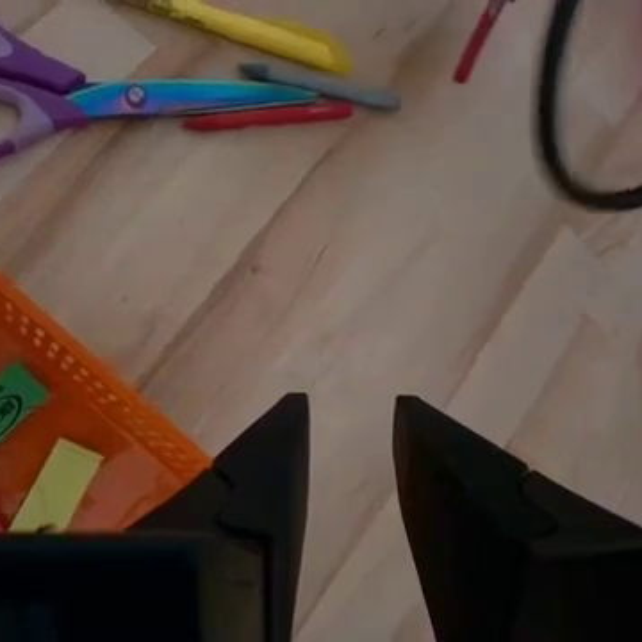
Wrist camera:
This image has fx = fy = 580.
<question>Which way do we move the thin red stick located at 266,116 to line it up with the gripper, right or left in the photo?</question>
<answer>right</answer>
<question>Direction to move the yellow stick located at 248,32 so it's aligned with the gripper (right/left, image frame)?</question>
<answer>right</answer>
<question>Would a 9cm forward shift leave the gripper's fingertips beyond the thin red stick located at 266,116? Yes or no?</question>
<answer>No.</answer>
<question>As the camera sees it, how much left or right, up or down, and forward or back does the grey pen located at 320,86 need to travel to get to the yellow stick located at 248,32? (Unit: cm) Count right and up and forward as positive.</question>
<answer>-3.5, +2.2, -1.1</answer>
